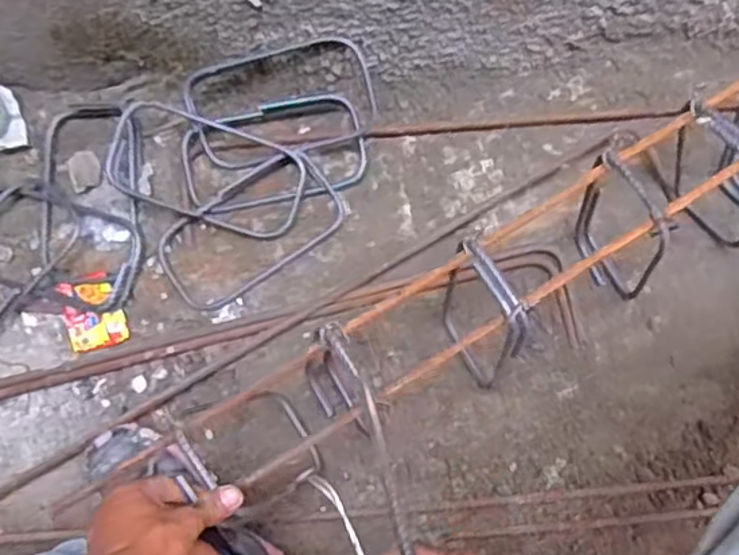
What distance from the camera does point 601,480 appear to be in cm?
80.2

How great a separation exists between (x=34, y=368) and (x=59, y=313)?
0.067m

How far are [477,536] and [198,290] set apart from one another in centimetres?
41.2

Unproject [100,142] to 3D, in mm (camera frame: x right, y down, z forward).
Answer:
(-306, -151, 939)

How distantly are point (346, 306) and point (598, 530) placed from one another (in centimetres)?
37.1

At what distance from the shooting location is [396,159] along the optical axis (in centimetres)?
92.1

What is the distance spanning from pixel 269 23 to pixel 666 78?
474 millimetres

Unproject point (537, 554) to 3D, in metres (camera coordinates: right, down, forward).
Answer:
(0.180, 0.297, 0.787)

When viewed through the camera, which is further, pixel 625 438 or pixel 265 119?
pixel 265 119

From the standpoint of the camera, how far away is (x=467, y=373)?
848mm

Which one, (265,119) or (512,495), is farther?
(265,119)

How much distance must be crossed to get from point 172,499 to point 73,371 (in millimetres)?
320

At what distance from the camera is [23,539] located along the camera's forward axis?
836 mm

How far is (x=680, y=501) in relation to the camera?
2.579 feet

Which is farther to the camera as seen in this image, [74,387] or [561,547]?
[74,387]

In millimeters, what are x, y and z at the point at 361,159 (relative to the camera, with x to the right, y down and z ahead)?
(-7, -134, 915)

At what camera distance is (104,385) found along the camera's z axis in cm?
88.1

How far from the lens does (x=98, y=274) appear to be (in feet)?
2.965

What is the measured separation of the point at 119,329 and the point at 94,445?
13.7cm

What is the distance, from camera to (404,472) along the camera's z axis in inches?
32.41

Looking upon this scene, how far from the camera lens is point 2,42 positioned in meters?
0.908
